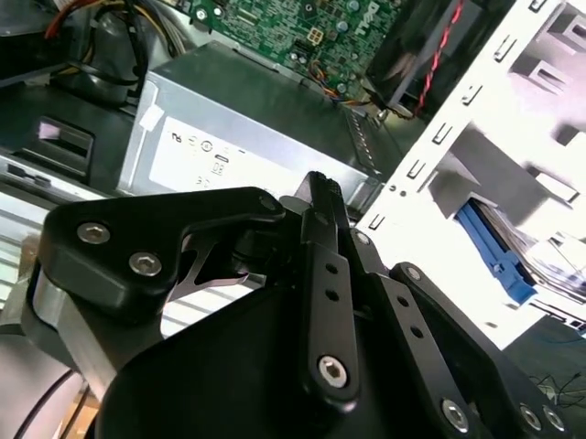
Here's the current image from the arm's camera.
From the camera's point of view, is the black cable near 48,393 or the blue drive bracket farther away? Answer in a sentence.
Looking at the blue drive bracket and the black cable near 48,393, the one further back is the black cable.
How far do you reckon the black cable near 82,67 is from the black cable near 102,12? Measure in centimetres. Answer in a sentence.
From the black cable near 82,67 to the black cable near 102,12 it is 5.6cm.
